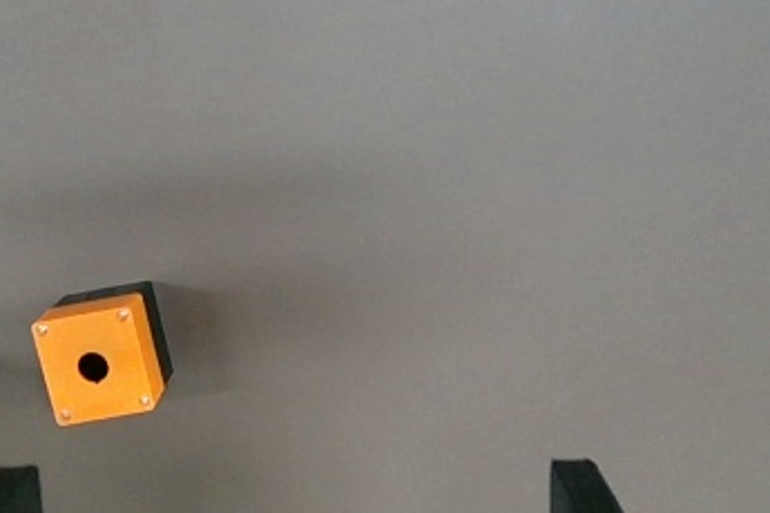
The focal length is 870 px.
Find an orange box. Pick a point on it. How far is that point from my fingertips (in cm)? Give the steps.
Where the fingertips would meet: pixel (296, 478), depth ~ 16.4 cm
Orange box: pixel (103, 351), depth ~ 59.5 cm
Ahead = object depth - fingertip depth = 59.5 - 16.4 = 43.1 cm
Right of the fingertips ~ -16.1 cm
Down from the fingertips ~ 7.0 cm
Straight-line distance = sqrt(ahead**2 + right**2 + down**2) = sqrt(43.1**2 + (-16.1)**2 + 7.0**2) = 46.5 cm
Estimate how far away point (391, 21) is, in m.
0.618
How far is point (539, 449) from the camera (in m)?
0.673
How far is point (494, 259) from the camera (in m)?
0.647
